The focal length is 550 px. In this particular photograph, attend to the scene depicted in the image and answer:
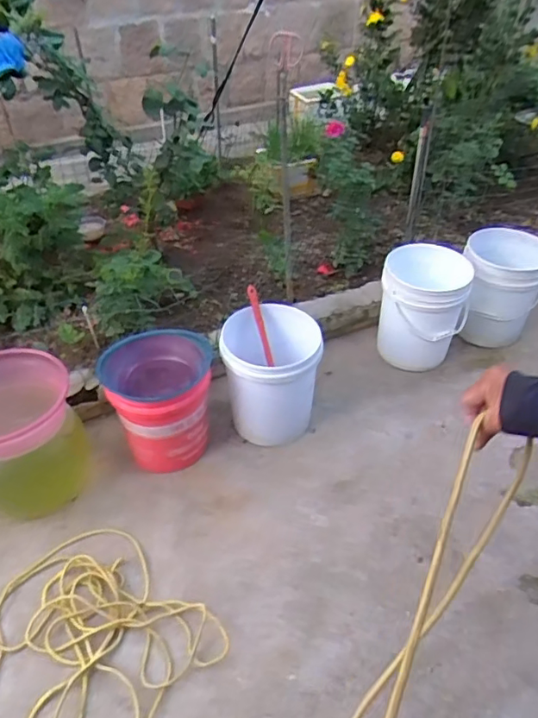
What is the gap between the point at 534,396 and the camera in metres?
0.59

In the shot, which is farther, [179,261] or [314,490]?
[179,261]

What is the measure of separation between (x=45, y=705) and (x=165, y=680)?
280 millimetres

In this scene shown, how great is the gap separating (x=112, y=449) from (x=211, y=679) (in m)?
0.95

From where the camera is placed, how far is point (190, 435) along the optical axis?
169.3 centimetres

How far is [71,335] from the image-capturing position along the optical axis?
2.05 meters

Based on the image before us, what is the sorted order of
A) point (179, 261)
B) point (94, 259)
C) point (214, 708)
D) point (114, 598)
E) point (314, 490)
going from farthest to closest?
point (179, 261) > point (94, 259) > point (314, 490) > point (114, 598) > point (214, 708)

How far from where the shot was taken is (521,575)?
1.50m

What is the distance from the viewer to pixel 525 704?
4.254ft

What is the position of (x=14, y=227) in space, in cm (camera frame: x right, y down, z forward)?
(-83.7, -43.2, 180.4)

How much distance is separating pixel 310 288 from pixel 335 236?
50.9cm

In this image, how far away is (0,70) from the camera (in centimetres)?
125.5

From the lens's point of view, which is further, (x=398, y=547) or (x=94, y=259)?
(x=94, y=259)

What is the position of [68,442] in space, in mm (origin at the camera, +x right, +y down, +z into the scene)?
(-596, 247, 1633)

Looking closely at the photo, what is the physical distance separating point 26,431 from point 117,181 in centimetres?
109.7

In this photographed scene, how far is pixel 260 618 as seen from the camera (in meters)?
1.41

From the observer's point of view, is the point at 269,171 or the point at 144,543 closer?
the point at 144,543

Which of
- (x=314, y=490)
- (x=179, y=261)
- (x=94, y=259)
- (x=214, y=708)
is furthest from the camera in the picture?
(x=179, y=261)

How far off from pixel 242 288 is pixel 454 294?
85.3 centimetres

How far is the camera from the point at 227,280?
7.856ft

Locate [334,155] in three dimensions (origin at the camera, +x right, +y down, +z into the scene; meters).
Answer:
(0.242, -0.754, 2.041)

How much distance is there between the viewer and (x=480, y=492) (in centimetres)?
167.7

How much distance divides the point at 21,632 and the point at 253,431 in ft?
2.73
